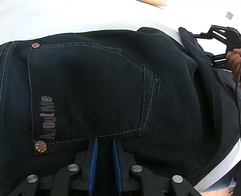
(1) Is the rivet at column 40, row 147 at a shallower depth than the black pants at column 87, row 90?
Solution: yes
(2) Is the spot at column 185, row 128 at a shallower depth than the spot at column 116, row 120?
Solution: no
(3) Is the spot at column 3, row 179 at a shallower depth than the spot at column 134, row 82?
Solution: yes
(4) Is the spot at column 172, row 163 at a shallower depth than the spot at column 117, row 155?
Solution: no
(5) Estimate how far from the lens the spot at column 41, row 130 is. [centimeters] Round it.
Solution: about 9 centimeters
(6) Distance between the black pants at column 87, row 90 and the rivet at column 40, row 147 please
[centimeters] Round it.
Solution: about 7 centimeters
